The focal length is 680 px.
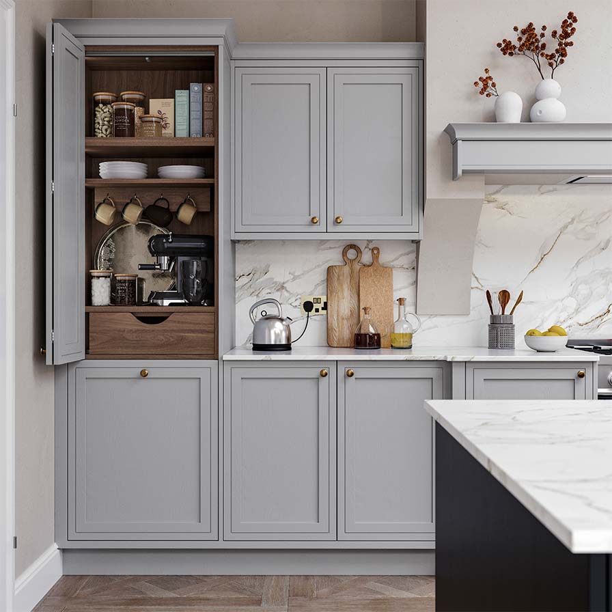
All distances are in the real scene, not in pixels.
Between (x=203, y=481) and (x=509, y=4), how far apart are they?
8.20ft

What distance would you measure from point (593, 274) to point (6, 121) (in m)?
2.76

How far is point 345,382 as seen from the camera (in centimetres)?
293

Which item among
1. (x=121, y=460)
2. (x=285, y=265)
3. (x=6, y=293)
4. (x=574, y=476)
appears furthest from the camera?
(x=285, y=265)

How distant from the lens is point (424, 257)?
10.8 feet

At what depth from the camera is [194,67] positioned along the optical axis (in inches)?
125

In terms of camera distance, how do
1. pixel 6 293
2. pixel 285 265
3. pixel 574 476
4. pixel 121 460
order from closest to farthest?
pixel 574 476
pixel 6 293
pixel 121 460
pixel 285 265

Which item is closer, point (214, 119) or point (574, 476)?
point (574, 476)

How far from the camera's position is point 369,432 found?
2932 mm

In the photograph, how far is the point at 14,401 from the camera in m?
2.43

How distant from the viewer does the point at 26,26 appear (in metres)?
2.57

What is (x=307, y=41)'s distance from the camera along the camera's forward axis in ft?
11.3

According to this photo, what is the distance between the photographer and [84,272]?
114 inches

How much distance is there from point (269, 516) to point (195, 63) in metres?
2.06

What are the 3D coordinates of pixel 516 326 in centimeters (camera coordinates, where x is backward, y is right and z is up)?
(-345, 107, -10)

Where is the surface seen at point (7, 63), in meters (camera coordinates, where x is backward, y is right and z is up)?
(-2.37, -1.05, 0.85)

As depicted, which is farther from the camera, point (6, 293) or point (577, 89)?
point (577, 89)

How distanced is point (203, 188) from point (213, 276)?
43 centimetres

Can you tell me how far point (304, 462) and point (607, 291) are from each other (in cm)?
178

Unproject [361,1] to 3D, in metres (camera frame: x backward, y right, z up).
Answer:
(-3.44, 0.28, 1.55)

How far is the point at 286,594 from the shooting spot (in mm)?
2777

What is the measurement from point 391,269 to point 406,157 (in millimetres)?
574

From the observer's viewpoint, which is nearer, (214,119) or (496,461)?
(496,461)
